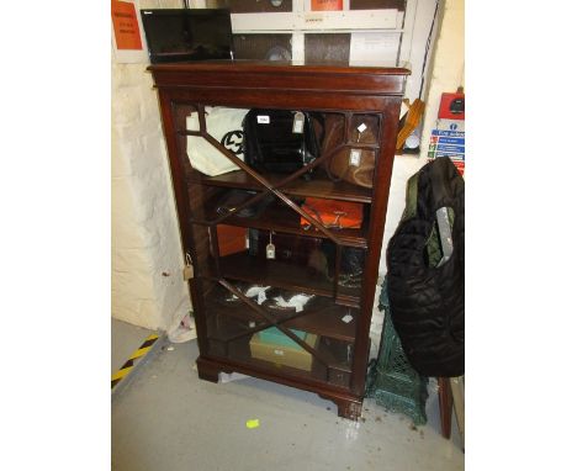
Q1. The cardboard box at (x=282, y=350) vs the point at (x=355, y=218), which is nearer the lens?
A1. The point at (x=355, y=218) is nearer the lens.

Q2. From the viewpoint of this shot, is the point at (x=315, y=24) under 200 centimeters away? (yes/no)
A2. Yes

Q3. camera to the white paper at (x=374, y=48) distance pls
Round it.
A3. Close to 159 centimeters.

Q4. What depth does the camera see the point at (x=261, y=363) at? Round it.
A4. I'd say 182 centimeters.

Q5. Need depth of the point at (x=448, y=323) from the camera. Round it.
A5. 134 centimeters.

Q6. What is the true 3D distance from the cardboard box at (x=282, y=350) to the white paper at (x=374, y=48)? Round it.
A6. Somewhere around 136 centimeters.

